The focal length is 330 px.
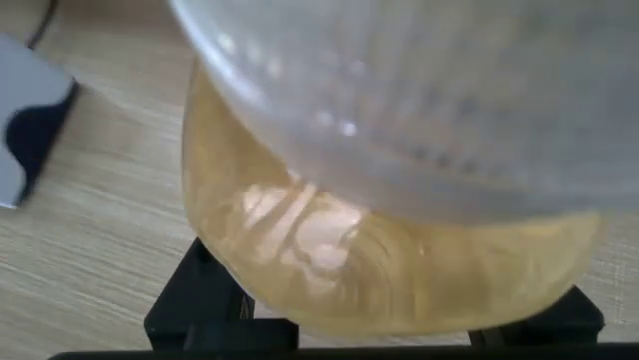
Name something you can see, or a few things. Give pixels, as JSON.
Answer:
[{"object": "bottle", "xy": [400, 209]}]

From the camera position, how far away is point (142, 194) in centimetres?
22.5

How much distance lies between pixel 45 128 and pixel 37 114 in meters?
0.011

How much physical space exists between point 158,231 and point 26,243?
9.5 centimetres

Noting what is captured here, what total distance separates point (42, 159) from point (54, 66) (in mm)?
72

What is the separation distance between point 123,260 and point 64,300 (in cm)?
4.3

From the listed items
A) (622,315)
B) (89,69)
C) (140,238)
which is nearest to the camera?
(622,315)

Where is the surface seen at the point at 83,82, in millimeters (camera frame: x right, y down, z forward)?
(-190, -77, 261)

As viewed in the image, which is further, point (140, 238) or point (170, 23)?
point (170, 23)

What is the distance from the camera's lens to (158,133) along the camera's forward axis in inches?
9.41

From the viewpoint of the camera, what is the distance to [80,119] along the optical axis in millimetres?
251

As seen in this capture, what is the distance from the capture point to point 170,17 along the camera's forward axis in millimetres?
273

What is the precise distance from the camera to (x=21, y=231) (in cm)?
22.5

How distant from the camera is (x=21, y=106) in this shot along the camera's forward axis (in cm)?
22.9

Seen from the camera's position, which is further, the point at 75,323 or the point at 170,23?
the point at 170,23

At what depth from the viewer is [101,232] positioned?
21.9 centimetres

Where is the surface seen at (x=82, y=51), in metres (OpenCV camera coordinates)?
(-0.198, -0.106, 0.272)

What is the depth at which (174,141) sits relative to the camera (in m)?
0.236
